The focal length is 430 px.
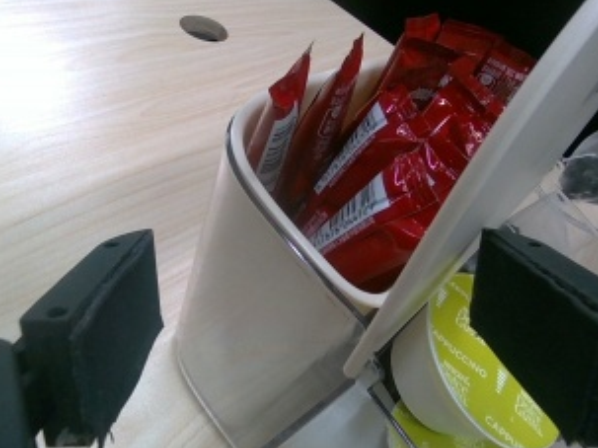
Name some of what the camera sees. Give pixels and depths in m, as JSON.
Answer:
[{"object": "lid", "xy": [533, 119], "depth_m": 0.061}]

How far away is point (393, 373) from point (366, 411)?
0.017 m

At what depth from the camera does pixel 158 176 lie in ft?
0.923

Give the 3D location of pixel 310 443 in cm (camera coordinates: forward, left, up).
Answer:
(15.3, -0.4, -7.9)

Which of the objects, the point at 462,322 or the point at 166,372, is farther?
the point at 166,372

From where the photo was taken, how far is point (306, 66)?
0.118 m

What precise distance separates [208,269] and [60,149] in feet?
0.589

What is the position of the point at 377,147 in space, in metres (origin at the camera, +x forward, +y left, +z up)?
(0.130, -0.023, 0.023)

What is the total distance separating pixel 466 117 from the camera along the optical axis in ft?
0.527

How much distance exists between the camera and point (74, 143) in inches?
10.76

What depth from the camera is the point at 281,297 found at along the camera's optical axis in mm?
118

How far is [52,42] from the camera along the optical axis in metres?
0.330

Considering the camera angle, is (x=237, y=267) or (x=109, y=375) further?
(x=237, y=267)

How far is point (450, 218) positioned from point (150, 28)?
40.9 centimetres

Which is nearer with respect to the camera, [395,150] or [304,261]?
[304,261]

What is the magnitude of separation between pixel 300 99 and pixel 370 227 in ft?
0.128

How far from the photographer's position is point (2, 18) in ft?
1.071

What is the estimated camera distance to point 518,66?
191mm
